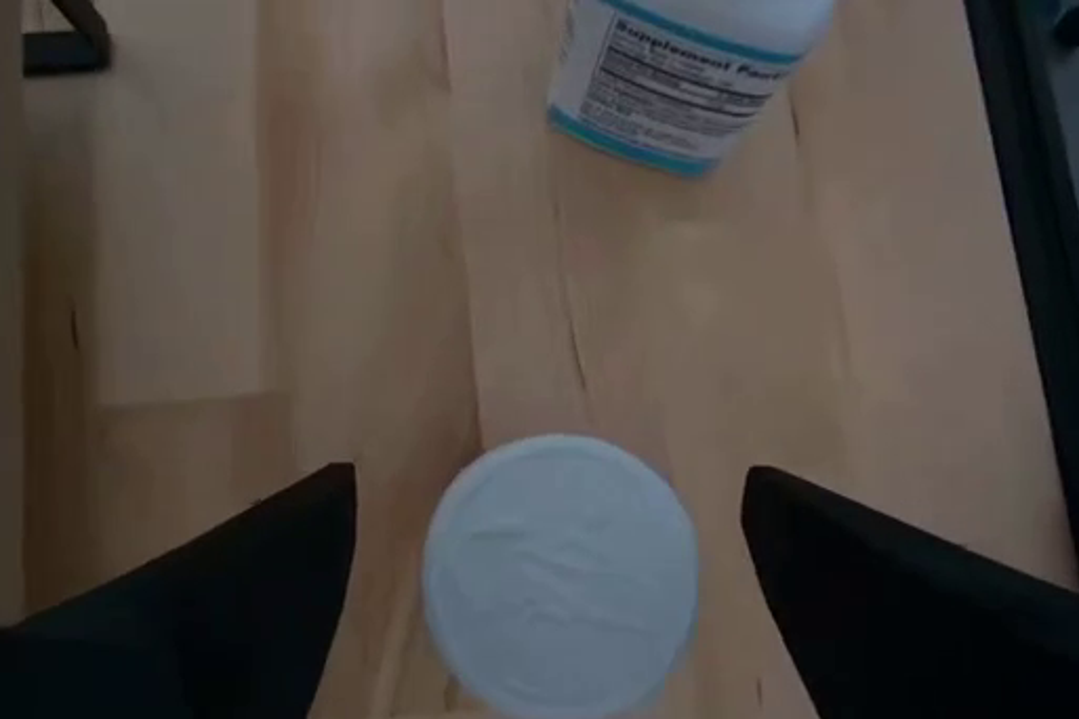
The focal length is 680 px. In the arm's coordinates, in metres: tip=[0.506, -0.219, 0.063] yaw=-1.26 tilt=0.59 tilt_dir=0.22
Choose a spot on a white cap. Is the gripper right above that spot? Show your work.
White cap: at (558, 558)
Going straight down, the gripper lands at: (564, 503)
Error right in the picture ≈ -0.005 m
Error up in the picture ≈ -0.008 m
Picture right, in the arm's axes = (cos(yaw), sin(yaw)) = (cos(-1.26), sin(-1.26)) = (0.306, -0.952)
Picture up, in the arm's axes = (-sin(yaw), cos(yaw)) = (0.952, 0.306)
Move = error right * picture right + error up * picture up = -0.005 * (0.306, -0.952) + (-0.008) * (0.952, 0.306) = (-0.009, 0.002) m
Goal = tip + move = (0.506, -0.219) + (-0.009, 0.002) = (0.497, -0.217) m
Distance to move = sqrt((-0.009)^2 + 0.002^2) = 0.009 m
Lined up (within 0.02 m)? 0.009 < 0.02, so yes
